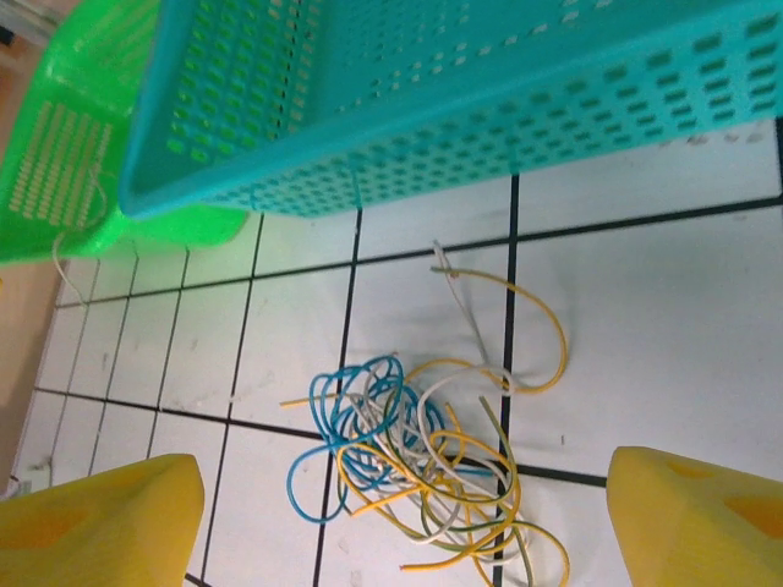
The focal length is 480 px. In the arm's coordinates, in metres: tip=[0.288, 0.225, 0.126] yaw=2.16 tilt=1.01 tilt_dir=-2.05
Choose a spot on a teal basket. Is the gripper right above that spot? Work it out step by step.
Teal basket: at (286, 107)
Where the gripper would land: (594, 477)
Error right in the picture ~ -0.146 m
Error up in the picture ~ 0.233 m
Picture right, in the arm's axes = (cos(yaw), sin(yaw)) = (cos(2.16), sin(2.16)) = (-0.556, 0.831)
Picture up, in the arm's axes = (-sin(yaw), cos(yaw)) = (-0.831, -0.556)
Move = error right * picture right + error up * picture up = -0.146 * (-0.556, 0.831) + 0.233 * (-0.831, -0.556) = (-0.112, -0.251) m
New position = tip + move = (0.288, 0.225) + (-0.112, -0.251) = (0.176, -0.026) m
Length of the move = sqrt((-0.112)**2 + (-0.251)**2) = 0.275 m
Lined up (within 0.02 m)? 0.275 >= 0.02, so no
